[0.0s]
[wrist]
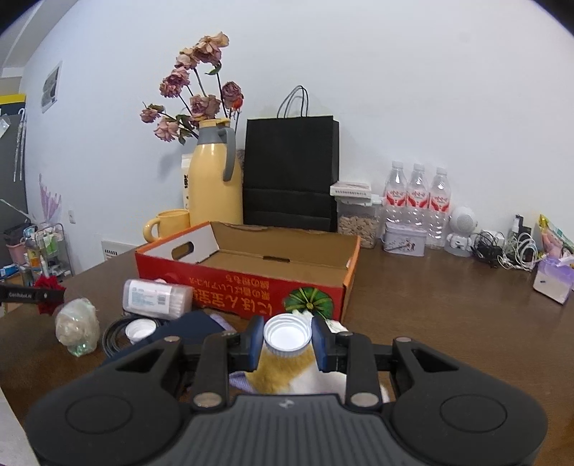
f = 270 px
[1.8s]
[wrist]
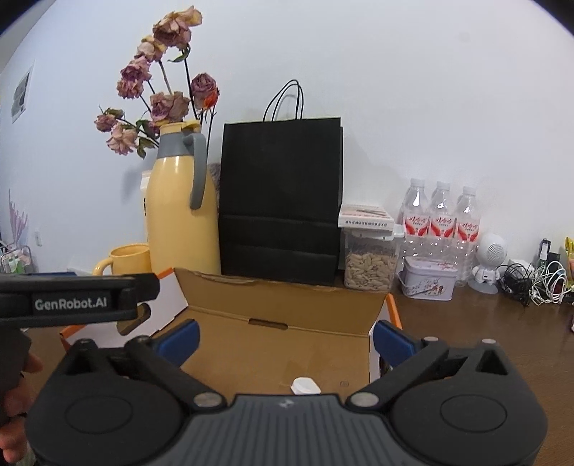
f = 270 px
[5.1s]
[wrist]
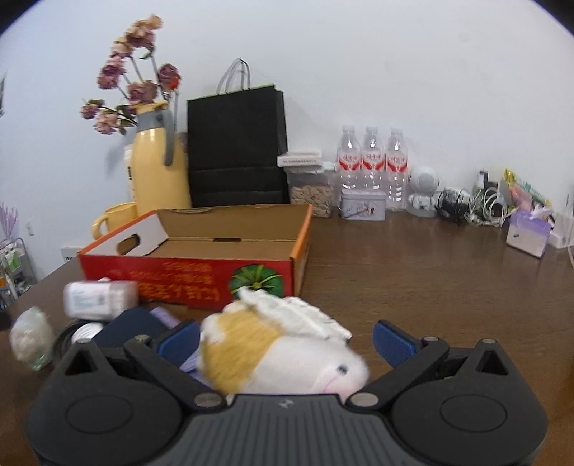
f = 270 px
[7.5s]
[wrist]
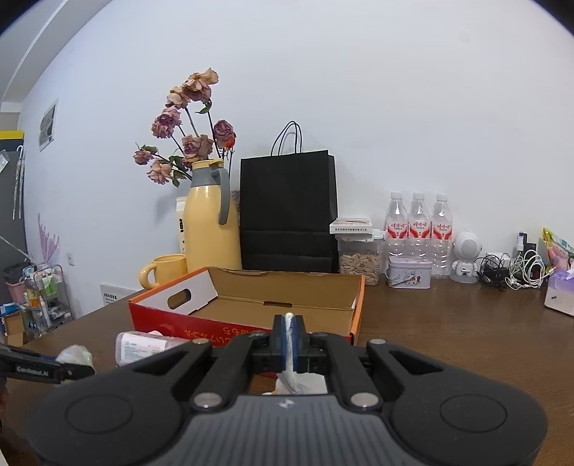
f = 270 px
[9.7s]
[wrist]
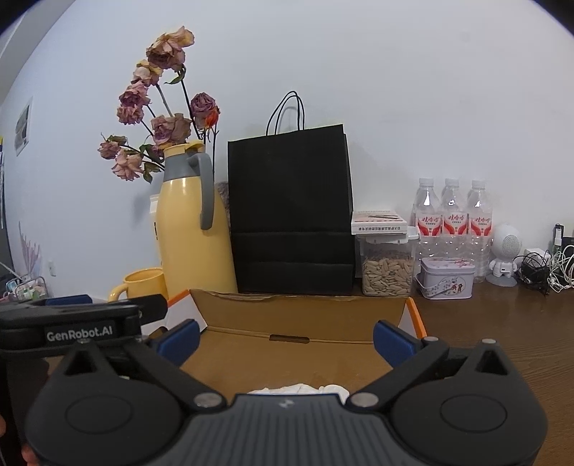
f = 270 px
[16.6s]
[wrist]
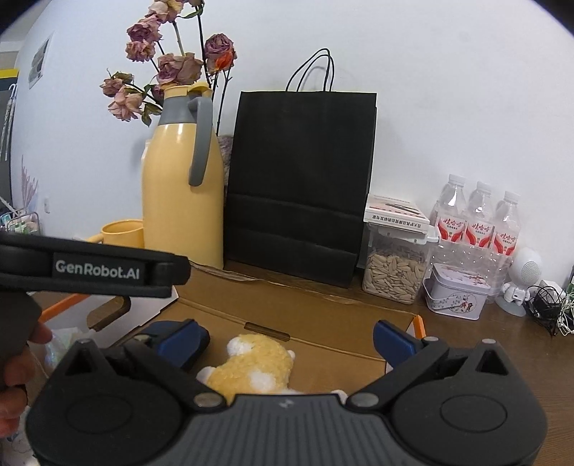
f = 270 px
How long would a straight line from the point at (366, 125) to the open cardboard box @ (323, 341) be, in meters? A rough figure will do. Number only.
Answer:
0.31
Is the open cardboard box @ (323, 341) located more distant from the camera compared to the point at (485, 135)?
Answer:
No
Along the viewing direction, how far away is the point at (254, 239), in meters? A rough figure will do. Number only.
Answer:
0.49
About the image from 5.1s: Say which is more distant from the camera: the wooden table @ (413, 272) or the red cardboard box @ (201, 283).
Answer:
wooden table
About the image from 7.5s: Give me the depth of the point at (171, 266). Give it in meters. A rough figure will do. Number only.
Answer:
0.61
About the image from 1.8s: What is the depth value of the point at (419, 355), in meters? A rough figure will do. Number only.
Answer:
0.08
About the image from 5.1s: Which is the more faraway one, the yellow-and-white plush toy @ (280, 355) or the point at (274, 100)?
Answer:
point at (274, 100)
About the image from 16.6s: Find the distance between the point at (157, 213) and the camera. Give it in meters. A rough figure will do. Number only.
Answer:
0.36
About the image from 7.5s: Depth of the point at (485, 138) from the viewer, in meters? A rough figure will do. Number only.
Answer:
0.54
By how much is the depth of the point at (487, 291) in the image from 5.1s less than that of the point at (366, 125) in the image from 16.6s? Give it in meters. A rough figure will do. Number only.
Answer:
0.06
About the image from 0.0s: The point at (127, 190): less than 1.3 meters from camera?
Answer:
Yes
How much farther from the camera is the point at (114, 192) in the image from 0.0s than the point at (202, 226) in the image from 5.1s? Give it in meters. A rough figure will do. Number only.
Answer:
0.56
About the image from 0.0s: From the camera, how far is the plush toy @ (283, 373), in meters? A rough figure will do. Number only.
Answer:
0.18
